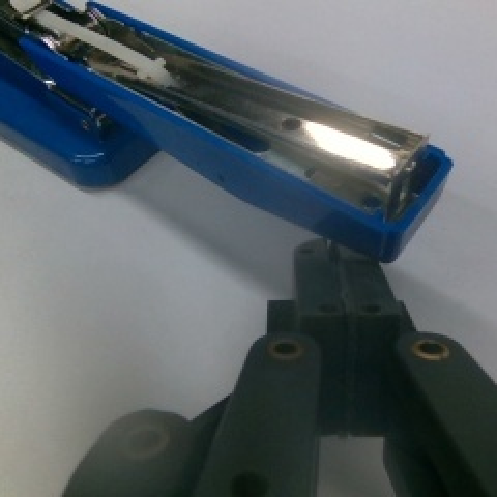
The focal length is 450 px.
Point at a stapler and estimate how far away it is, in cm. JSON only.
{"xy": [98, 92], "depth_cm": 11.5}
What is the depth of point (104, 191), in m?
0.132
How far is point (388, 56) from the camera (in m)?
0.170
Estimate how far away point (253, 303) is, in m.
0.115
